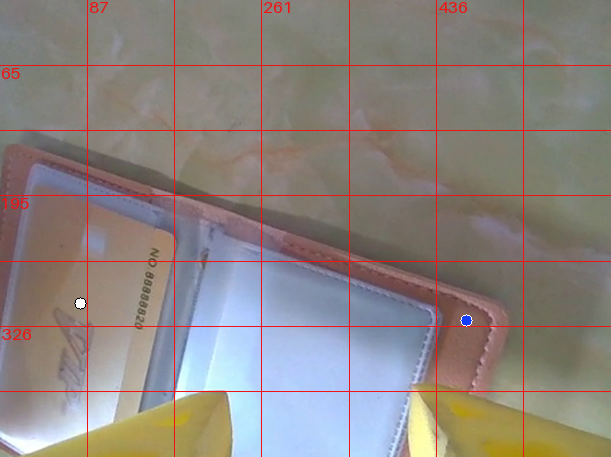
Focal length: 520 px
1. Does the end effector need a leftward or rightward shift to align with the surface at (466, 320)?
Right.
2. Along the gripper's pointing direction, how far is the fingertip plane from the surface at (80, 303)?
70 mm.
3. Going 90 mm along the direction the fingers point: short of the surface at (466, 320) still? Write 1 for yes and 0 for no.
0
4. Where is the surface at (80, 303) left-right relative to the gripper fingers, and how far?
Left by 76 mm.
